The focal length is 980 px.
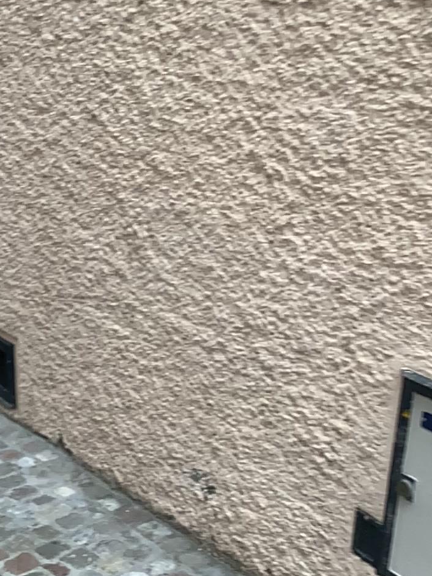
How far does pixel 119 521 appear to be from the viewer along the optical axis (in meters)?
3.10

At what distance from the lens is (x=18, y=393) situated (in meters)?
3.65

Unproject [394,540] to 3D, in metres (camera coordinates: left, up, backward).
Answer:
(-0.42, -0.59, -2.28)

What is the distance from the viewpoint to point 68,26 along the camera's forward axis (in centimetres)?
306

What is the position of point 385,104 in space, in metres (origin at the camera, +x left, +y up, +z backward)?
(-0.35, 0.38, -2.13)

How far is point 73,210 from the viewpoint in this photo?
3.19 meters

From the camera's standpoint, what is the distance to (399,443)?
222 centimetres

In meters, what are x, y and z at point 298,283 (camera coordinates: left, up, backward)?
(-0.20, 0.01, -2.44)

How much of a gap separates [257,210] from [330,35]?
19.1 inches

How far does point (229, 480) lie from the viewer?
281 cm

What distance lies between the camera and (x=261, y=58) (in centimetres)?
241

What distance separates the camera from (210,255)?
2.70 m

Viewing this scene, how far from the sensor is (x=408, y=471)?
2.23m
